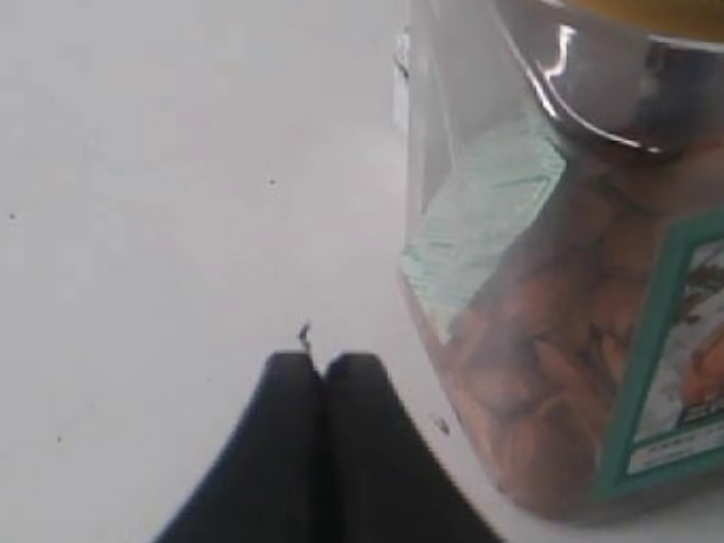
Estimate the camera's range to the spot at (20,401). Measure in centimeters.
around 27.5 cm

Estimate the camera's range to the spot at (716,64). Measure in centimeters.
around 15.8 cm

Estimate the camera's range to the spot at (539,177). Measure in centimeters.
around 18.1 cm

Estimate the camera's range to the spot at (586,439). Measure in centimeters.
around 22.6 cm

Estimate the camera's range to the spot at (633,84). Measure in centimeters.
around 16.2 cm

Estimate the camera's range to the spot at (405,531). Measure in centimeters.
around 8.3 cm

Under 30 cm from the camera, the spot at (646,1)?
yes

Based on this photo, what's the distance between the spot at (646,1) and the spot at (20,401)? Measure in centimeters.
around 19.6 cm

